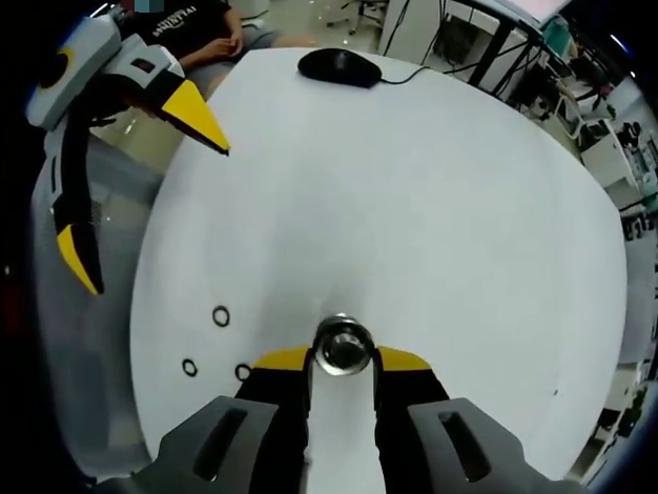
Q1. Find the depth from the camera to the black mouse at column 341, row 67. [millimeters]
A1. 211

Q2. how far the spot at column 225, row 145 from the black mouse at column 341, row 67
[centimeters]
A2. 21.9

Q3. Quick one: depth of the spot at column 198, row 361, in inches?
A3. 6.3

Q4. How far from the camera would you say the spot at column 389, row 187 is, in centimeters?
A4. 19.6

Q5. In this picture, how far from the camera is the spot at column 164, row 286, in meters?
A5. 0.175

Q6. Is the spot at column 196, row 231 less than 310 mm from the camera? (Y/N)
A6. Y

